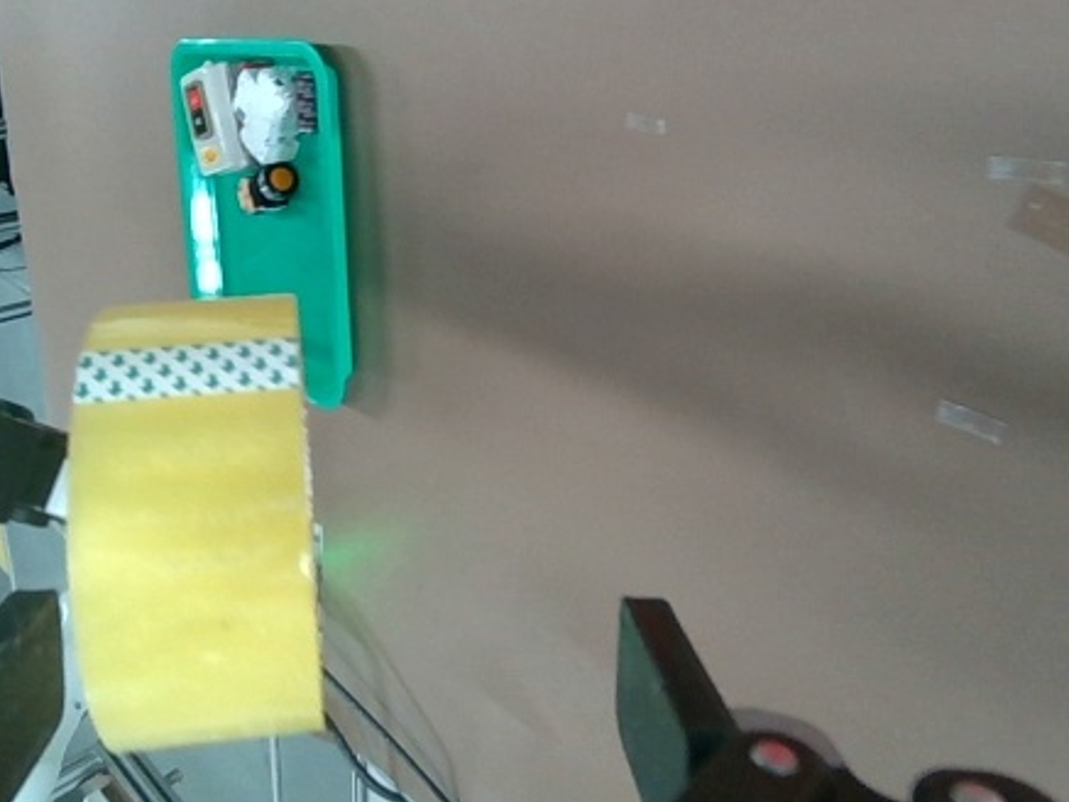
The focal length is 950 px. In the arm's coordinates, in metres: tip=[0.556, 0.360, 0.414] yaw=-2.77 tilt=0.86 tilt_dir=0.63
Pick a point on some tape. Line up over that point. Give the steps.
Tape: at (201, 526)
Where the gripper would land: (1065, 206)
Offset right in the image ≈ -0.052 m
Offset up in the image ≈ -0.007 m
Image right, in the arm's axes = (cos(yaw), sin(yaw)) = (cos(-2.77), sin(-2.77)) = (-0.932, -0.363)
Image up, in the arm's axes = (-sin(yaw), cos(yaw)) = (0.363, -0.932)
Move = offset right * image right + offset up * image up = -0.052 * (-0.932, -0.363) + (-0.007) * (0.363, -0.932) = (0.046, 0.025) m
Target = tip + move = (0.556, 0.360) + (0.046, 0.025) = (0.602, 0.385) m
Length of the move = sqrt(0.046^2 + 0.025^2) = 0.052 m
Lined up before moving (within 0.02 m)? 0.052 >= 0.02, so no
